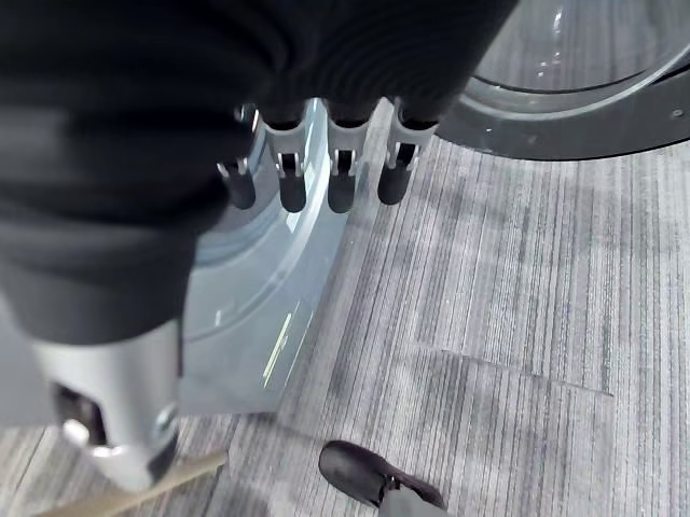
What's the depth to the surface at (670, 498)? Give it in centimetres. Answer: 43.2 cm.
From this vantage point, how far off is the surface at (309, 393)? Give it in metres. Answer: 0.529 m.
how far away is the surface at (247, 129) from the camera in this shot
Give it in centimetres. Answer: 6.1 cm.
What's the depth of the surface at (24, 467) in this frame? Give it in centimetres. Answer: 54.3 cm.
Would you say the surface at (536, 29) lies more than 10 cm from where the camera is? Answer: Yes.
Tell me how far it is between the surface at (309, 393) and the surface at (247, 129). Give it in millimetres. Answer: 513 mm.
